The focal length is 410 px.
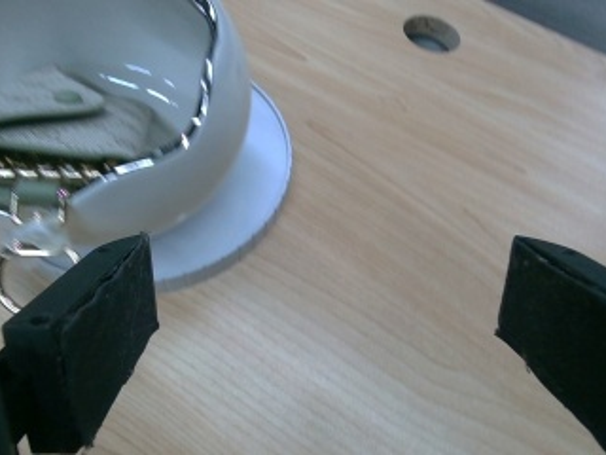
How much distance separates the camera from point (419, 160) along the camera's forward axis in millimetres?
273

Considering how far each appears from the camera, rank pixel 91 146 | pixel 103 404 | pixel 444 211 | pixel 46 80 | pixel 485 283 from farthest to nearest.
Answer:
pixel 444 211 → pixel 485 283 → pixel 46 80 → pixel 91 146 → pixel 103 404

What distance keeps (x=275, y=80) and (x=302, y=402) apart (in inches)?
8.33

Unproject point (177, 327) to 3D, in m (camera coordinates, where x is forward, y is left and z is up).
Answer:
(0.196, 0.061, -0.048)

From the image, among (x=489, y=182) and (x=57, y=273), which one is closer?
(x=57, y=273)

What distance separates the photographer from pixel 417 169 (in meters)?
0.268

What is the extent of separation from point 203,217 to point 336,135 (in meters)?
0.110

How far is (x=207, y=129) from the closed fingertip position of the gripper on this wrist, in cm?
6.7

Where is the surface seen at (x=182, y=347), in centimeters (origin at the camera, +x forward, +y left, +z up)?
(19.2, 5.7, -5.7)

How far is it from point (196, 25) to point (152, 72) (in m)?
0.056

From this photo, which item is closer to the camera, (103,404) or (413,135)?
(103,404)

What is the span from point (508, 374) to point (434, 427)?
5.0 cm

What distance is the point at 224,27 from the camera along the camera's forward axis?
0.153 meters

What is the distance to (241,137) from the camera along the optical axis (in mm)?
169

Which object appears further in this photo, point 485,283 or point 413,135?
point 413,135

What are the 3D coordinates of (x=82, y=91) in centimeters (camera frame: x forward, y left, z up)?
(17.2, 9.4, 5.8)

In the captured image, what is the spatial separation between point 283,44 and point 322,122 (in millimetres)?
81

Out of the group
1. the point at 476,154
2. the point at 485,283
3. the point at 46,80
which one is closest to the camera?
the point at 46,80

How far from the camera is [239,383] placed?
0.188m

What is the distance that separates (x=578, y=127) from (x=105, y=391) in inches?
13.94

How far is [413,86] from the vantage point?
1.011ft

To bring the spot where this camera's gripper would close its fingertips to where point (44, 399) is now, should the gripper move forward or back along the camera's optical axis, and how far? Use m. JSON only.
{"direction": "back", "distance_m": 0.053}

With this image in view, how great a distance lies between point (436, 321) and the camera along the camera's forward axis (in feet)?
0.715

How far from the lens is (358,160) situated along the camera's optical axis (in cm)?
26.5

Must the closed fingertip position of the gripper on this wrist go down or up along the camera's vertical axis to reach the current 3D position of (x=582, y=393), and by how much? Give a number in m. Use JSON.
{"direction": "down", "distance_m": 0.021}

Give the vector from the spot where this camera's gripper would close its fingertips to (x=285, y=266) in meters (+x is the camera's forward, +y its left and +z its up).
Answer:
(0.108, 0.015, -0.012)

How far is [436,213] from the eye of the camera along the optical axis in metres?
0.253
